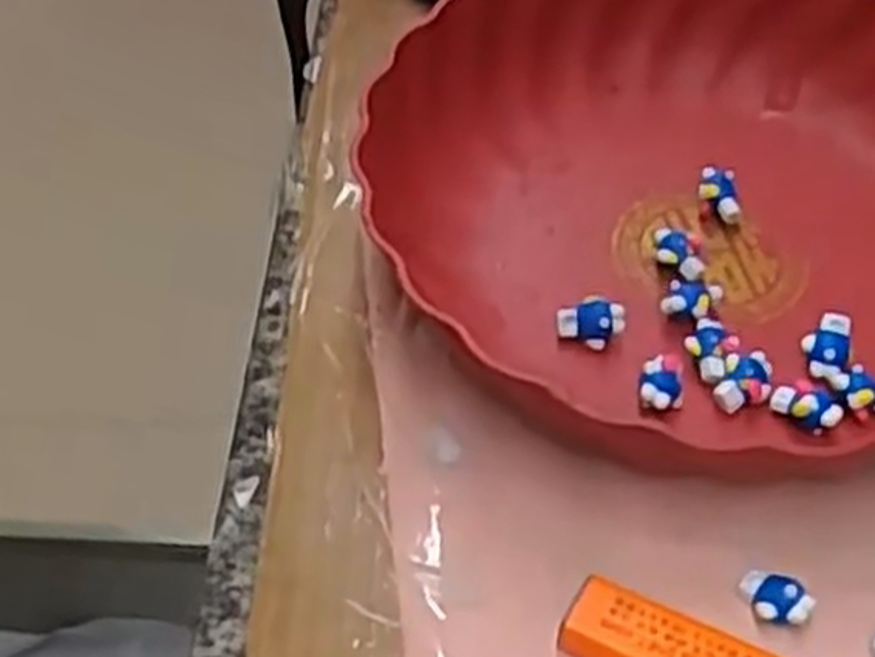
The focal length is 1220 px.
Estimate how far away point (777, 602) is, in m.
0.344
